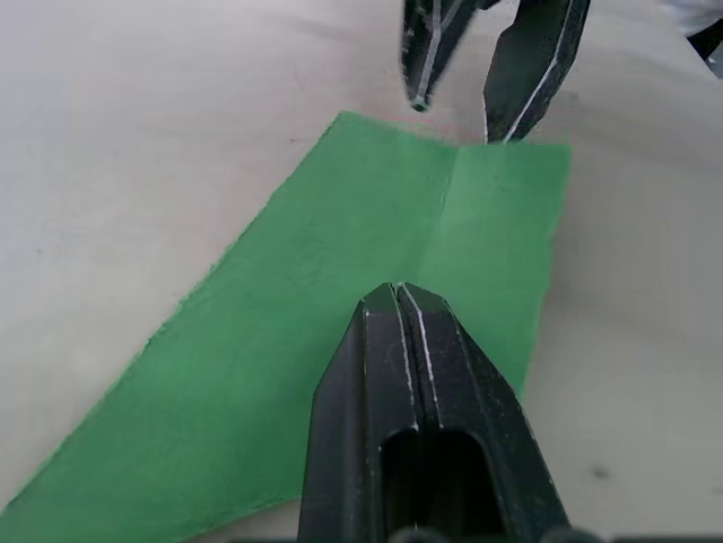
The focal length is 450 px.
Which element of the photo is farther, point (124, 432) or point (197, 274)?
point (197, 274)

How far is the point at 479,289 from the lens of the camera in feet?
0.352

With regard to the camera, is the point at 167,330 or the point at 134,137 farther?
the point at 134,137

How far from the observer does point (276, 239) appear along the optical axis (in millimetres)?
111

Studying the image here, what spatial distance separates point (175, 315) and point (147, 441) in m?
0.027

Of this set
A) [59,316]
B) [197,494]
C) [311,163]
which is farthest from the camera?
[311,163]

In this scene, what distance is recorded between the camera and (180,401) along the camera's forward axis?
8.3 centimetres

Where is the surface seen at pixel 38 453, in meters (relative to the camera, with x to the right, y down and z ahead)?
(-0.057, 0.032, 0.078)

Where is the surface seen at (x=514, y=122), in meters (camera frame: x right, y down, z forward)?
(0.042, -0.040, 0.121)

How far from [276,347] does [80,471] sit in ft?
0.128

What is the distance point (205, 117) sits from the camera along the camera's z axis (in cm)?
15.0

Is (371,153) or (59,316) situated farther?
(371,153)

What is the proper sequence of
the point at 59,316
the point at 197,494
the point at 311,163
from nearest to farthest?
1. the point at 197,494
2. the point at 59,316
3. the point at 311,163

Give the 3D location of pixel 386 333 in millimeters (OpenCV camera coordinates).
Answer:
(4, 10, 70)

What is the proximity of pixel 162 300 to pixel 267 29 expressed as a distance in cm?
14.8

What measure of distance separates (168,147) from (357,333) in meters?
0.101

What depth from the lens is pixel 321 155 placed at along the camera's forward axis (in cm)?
13.6

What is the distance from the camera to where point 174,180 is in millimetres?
129

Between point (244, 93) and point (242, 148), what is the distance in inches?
1.36

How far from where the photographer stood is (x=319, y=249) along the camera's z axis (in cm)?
11.1

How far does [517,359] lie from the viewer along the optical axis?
101 mm

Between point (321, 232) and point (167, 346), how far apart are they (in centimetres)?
4.5

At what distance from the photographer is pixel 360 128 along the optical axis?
0.475ft
